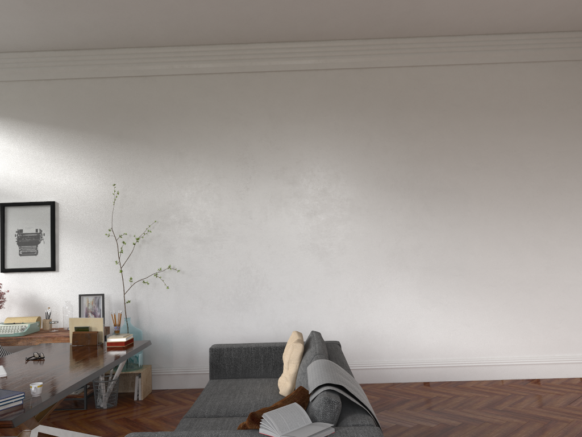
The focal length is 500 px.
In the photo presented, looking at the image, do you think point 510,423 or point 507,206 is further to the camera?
point 507,206

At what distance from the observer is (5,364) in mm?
3686

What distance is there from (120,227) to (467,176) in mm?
4092

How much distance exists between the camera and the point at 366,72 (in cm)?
594

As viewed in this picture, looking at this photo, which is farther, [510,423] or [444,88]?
[444,88]

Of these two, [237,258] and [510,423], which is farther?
[237,258]

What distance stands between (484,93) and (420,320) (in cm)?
275

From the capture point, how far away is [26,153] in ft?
19.5

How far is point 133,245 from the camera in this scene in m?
5.88

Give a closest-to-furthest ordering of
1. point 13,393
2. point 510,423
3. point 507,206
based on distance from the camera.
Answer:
point 13,393 → point 510,423 → point 507,206

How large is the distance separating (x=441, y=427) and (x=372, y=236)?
2.27m

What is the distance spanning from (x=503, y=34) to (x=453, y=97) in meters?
0.94

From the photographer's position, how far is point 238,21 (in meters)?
5.39

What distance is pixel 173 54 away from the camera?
595 cm

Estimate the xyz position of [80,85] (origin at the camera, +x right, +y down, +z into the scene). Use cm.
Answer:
(-250, -171, 598)

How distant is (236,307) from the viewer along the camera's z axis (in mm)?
5823

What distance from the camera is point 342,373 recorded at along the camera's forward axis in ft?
10.1

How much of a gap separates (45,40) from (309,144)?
3213mm

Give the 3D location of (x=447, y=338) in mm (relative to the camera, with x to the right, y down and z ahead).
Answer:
(1786, 1250, 5770)

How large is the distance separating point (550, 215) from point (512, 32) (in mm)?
2180

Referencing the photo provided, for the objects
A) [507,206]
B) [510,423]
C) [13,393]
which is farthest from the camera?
[507,206]

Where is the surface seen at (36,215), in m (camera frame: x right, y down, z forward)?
(-2.98, -0.17, 5.90)

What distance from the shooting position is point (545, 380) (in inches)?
220
